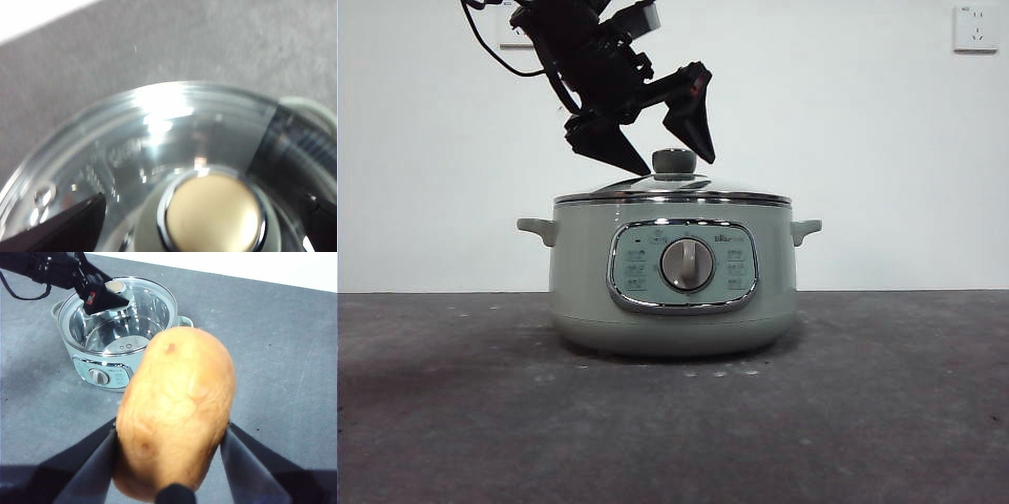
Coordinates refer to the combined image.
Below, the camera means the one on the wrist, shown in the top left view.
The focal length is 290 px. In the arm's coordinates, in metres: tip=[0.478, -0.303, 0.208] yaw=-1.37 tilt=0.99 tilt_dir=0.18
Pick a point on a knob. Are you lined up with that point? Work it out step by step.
Knob: pixel (213, 221)
Going straight down, the gripper lands at: (202, 200)
Error right in the image ≈ 0.004 m
Error up in the image ≈ -0.013 m
Image right, in the arm's axes = (cos(yaw), sin(yaw)) = (cos(-1.37), sin(-1.37)) = (0.199, -0.980)
Image up, in the arm's axes = (-sin(yaw), cos(yaw)) = (0.980, 0.199)
Move = error right × image right + error up × image up = 0.004 × (0.199, -0.980) + (-0.013) × (0.980, 0.199) = (-0.012, -0.007) m
Target = tip + move = (0.478, -0.303) + (-0.012, -0.007) = (0.466, -0.310) m
Distance to move = √((-0.012)² + (-0.007)²) = 0.014 m
Lined up (within 0.02 m)? 0.014 < 0.02, so yes
